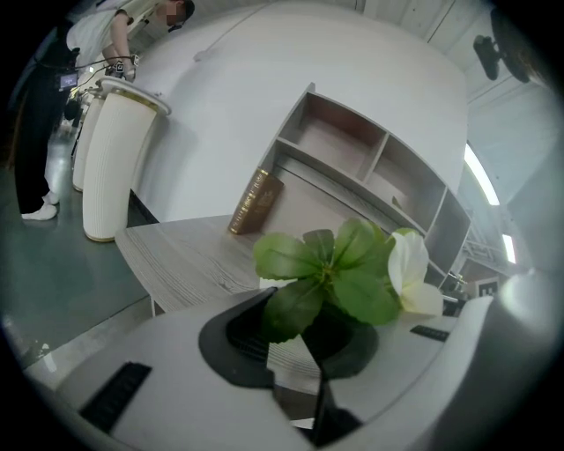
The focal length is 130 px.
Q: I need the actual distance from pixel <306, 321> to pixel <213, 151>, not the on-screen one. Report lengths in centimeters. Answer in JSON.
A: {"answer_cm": 74.8}
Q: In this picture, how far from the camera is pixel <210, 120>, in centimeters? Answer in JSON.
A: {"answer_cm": 54.7}
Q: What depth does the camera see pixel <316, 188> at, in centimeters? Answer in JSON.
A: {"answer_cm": 49.9}
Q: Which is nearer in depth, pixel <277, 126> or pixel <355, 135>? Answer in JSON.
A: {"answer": "pixel <355, 135>"}
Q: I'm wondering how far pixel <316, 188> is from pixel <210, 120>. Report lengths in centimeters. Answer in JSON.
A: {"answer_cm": 66.8}
